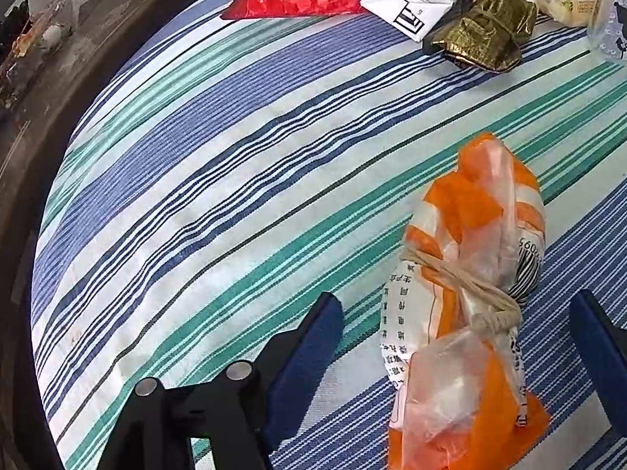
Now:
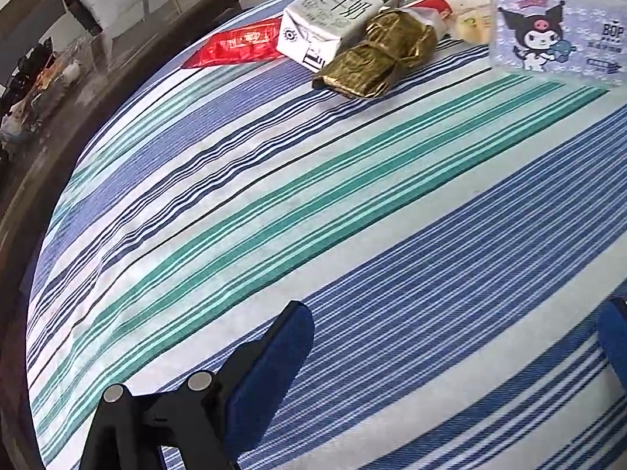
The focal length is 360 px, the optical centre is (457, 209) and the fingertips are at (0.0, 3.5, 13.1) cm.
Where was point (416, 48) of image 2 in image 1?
[524, 24]
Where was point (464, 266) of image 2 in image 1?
[625, 252]
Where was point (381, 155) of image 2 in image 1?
[526, 133]
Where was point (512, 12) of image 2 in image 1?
[625, 8]
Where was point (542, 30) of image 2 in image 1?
out of view
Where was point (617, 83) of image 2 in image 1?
out of view
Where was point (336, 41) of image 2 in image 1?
[446, 5]
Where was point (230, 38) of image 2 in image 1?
out of view
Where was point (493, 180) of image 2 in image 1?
out of view
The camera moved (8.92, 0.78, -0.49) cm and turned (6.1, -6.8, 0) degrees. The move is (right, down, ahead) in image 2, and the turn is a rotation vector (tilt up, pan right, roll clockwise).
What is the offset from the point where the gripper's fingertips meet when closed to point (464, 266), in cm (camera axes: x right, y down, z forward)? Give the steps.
In image 1: (625, 252)
Lens distortion: too large to triangulate
Estimated depth ~ 13.3 cm
Right of the camera = (x - centre x) * depth / focal length = (464 - 457) * 13.3 / 360 = 0.3 cm
Down from the camera = (y - centre y) * depth / focal length = (266 - 209) * 13.3 / 360 = 2.1 cm
Offset = (right, down, depth) - fingertips = (0.3, 2.1, 13.3) - (0.0, 3.5, 13.1) = (0.3, -1.4, 0.2) cm
Is that point where the fingertips would close? maybe
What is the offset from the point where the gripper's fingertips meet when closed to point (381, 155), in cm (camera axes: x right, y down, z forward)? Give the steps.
In image 1: (526, 133)
Lens distortion: small
With the camera's turn undone = (526, 133) rotated by (-6.1, 6.8, 0) degrees = (570, 171)
Disparity in x = 570 - 381 = 189 px
Pixels from centre = 570 - 457 = 113 px
Depth = (focal length * move right - pixels from centre * move ahead) / disparity = (360 * 8.92 - 113 * (-0.49)) / 189 = (3211.2 - (-55.37)) / 189 = 3266.57 / 189 = 17.3 cm
Right of the camera = (x - centre x) * depth / focal length = (381 - 457) * 17.3 / 360 = -3.7 cm
Down from the camera = (y - centre y) * depth / focal length = (155 - 209) * 17.3 / 360 = -2.6 cm
Offset = (right, down, depth) - fingertips = (-3.7, -2.6, 17.3) - (0.0, 3.5, 13.1) = (-3.7, -6.1, 4.2) cm
Is that point where the fingertips would close? no
